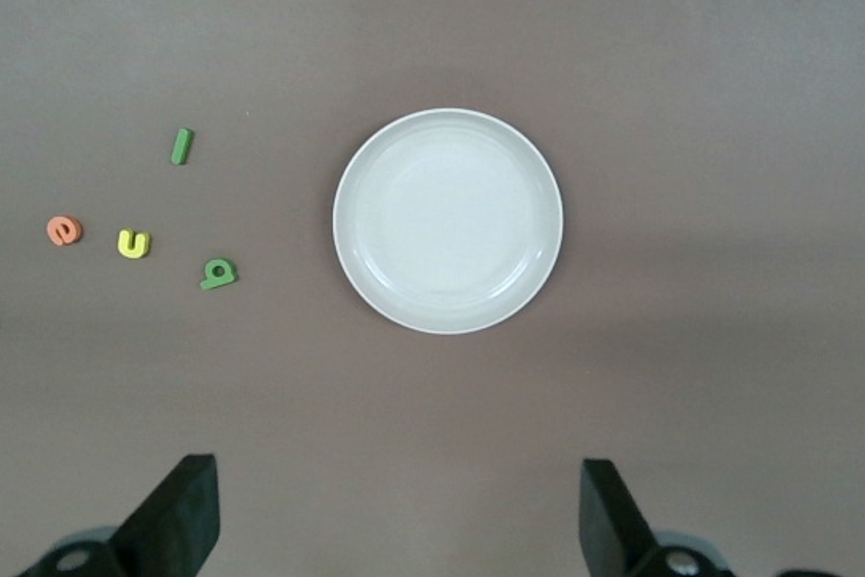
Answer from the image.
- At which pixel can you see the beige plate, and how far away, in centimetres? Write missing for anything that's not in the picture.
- (448, 220), 55.2 cm
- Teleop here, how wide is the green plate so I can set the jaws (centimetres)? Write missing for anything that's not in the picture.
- missing
